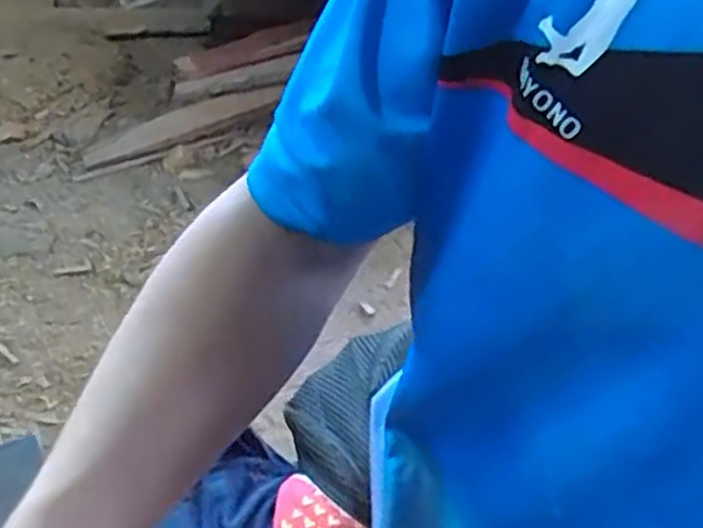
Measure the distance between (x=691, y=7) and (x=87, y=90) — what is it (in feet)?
6.282

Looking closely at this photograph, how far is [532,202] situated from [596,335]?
4.8 centimetres

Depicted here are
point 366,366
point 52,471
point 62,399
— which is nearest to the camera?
point 52,471

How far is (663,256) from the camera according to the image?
0.236 metres

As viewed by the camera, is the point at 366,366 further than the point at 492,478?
Yes

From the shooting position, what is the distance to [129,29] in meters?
2.048

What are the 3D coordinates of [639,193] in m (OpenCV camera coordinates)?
(0.079, -0.020, 0.233)

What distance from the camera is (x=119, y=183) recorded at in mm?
1728

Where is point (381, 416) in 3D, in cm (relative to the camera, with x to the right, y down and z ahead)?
(1.6, 8.7, 44.8)

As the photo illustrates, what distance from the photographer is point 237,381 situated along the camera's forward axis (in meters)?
0.350

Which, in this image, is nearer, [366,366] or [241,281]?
[241,281]

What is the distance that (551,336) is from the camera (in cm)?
28.4

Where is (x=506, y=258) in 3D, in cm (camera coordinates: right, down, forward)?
(5.4, -0.2, 28.9)

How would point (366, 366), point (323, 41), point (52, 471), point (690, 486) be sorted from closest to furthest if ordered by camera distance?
point (690, 486)
point (52, 471)
point (323, 41)
point (366, 366)

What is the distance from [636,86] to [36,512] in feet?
0.827

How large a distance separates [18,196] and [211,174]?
45.0 centimetres

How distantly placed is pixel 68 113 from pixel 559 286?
1.782m

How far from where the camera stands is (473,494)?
0.369 meters

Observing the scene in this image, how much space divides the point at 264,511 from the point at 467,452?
0.177 meters

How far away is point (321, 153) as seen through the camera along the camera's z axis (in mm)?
336

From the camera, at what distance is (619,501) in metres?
0.288

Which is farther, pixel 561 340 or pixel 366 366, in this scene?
pixel 366 366

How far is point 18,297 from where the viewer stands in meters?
1.486
